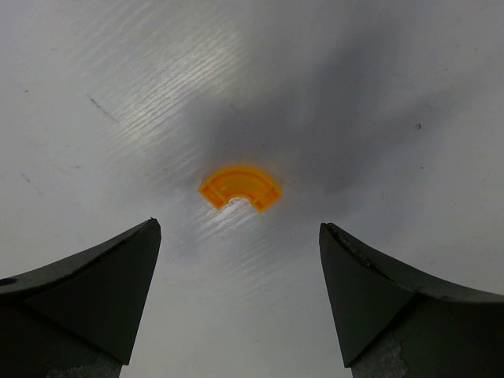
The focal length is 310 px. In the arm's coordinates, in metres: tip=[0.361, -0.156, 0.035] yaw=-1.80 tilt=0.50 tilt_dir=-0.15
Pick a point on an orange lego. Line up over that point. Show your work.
Orange lego: at (239, 187)
Going straight down, the gripper lands at: (242, 205)
Gap right in the picture ~ -0.001 m
Gap up in the picture ~ 0.013 m
Picture right, in the arm's axes = (cos(yaw), sin(yaw)) = (cos(-1.80), sin(-1.80)) = (-0.227, -0.974)
Picture up, in the arm's axes = (-sin(yaw), cos(yaw)) = (0.974, -0.227)
Move = gap right * picture right + gap up * picture up = -0.001 * (-0.227, -0.974) + 0.013 * (0.974, -0.227) = (0.013, -0.002) m
Target = tip + move = (0.361, -0.156) + (0.013, -0.002) = (0.374, -0.158) m
Distance to move = sqrt(0.013**2 + (-0.002)**2) = 0.013 m
Lined up already (within 0.02 m)? 0.013 < 0.02, so yes
